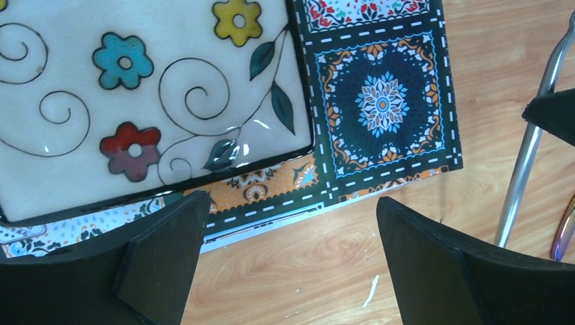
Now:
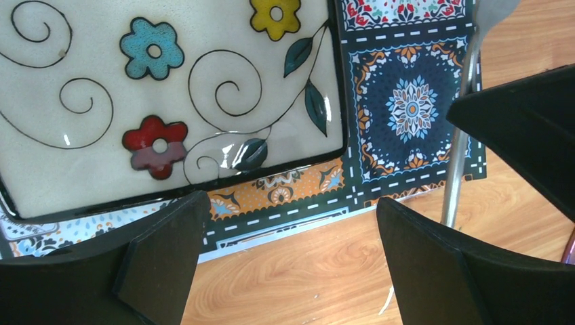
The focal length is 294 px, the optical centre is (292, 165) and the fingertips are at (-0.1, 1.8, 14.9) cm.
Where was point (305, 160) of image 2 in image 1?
[275, 158]
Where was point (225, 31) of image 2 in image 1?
[191, 40]
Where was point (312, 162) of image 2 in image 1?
[283, 159]
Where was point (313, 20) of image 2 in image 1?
[274, 24]
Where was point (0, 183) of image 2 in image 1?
out of view
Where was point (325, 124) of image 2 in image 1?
[292, 123]
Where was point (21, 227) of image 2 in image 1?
[11, 230]
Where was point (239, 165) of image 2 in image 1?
[210, 165]
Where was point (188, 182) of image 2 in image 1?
[162, 183]
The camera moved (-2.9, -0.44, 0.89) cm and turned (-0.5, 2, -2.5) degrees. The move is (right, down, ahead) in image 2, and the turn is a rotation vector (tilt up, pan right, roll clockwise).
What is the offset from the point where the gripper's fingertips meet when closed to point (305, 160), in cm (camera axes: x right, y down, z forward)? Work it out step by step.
Match in image 1: (275, 158)
Lens distortion: small
Without the rotation = (275, 158) rotated by (0.5, -2, 2.5) degrees = (265, 154)
Disparity in x = 265 - 305 = -40 px
Pixels from centre = 265 - 292 = -27 px
Depth = (focal length * move right - pixels from centre * move ahead) / disparity = (294 * (-2.9) - (-27) * 0.89) / (-40) = (-852.6 - (-24.03)) / (-40) = -828.57 / (-40) = 20.7 cm
Right of the camera = (x - centre x) * depth / focal length = (305 - 292) * 20.7 / 294 = 0.9 cm
Down from the camera = (y - centre y) * depth / focal length = (160 - 165) * 20.7 / 294 = -0.4 cm
Offset = (right, down, depth) - fingertips = (0.9, -0.4, 20.7) - (-0.1, 1.8, 14.9) = (1.0, -2.2, 5.8) cm
Between the fingers? no
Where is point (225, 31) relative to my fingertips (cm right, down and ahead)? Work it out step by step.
Match in image 1: (191, 40)
Lens distortion: small
Without the rotation = (191, 40) rotated by (0.5, -2, 2.5) degrees = (185, 31)
Disparity in x = 185 - 225 = -40 px
Pixels from centre = 185 - 292 = -107 px
Depth = (focal length * move right - pixels from centre * move ahead) / disparity = (294 * (-2.9) - (-107) * 0.89) / (-40) = (-852.6 - (-95.23)) / (-40) = -757.37 / (-40) = 18.9 cm
Right of the camera = (x - centre x) * depth / focal length = (225 - 292) * 18.9 / 294 = -4.3 cm
Down from the camera = (y - centre y) * depth / focal length = (31 - 165) * 18.9 / 294 = -8.6 cm
Offset = (right, down, depth) - fingertips = (-4.3, -8.6, 18.9) - (-0.1, 1.8, 14.9) = (-4.2, -10.4, 4.0) cm
Between the fingers? no
